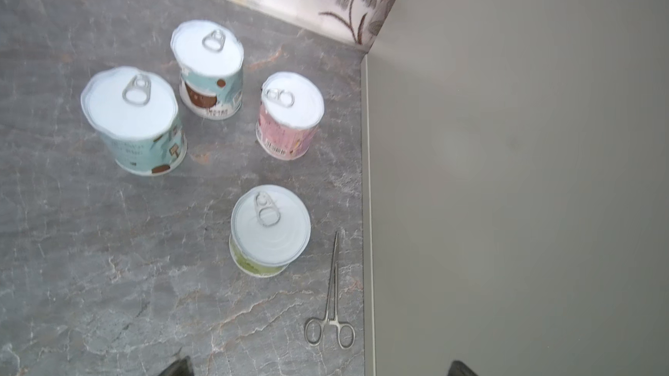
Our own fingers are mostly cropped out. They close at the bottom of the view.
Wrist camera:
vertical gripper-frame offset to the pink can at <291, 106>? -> Up by 6.8 centimeters
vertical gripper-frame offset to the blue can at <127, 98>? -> Up by 7.8 centimeters
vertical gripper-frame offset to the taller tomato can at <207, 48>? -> Up by 12.2 centimeters
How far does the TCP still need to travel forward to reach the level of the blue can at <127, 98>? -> 20.1 centimeters
